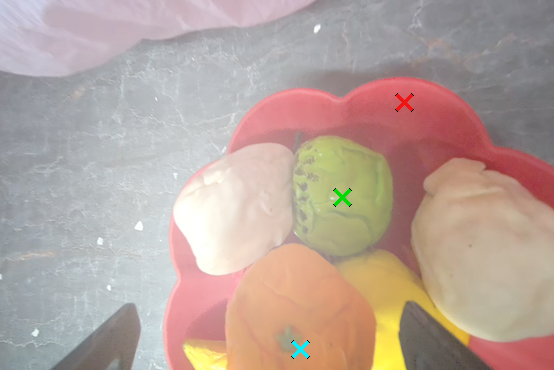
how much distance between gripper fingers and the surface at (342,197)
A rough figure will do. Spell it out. Eight centimetres.
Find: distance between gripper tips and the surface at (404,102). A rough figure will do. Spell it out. Fifteen centimetres.
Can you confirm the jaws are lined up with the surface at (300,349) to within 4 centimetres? Yes.
